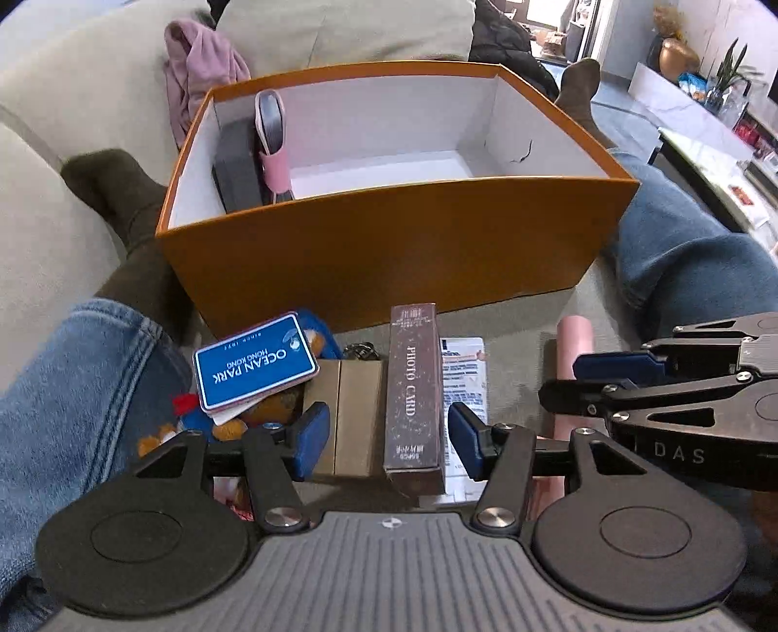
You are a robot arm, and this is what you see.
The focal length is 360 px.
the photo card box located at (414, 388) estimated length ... 9 cm.
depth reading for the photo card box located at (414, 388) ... 16 cm.
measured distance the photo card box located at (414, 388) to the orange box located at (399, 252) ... 8 cm.
